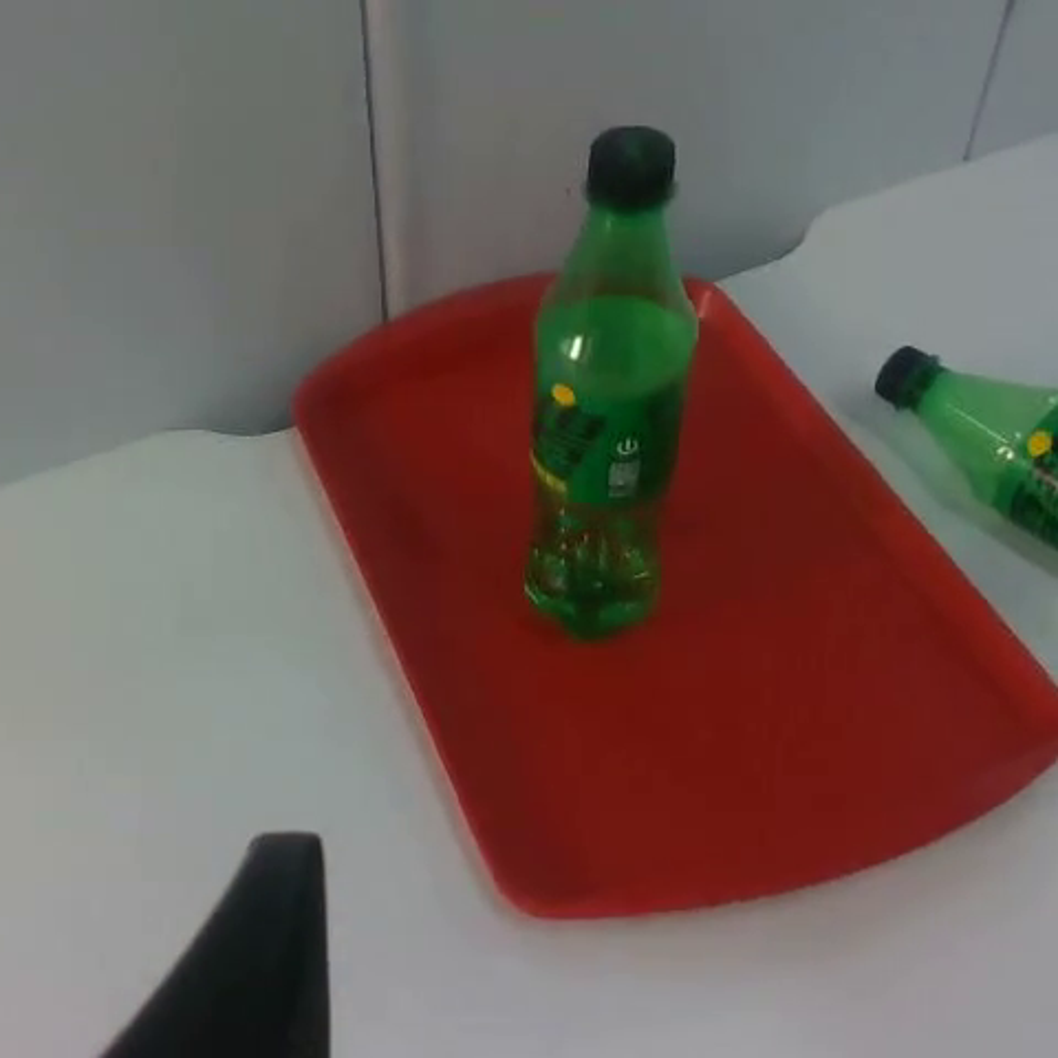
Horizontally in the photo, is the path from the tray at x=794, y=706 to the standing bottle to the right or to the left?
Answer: Left
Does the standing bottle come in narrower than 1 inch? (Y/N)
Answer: N
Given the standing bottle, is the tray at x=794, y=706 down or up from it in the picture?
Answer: Down
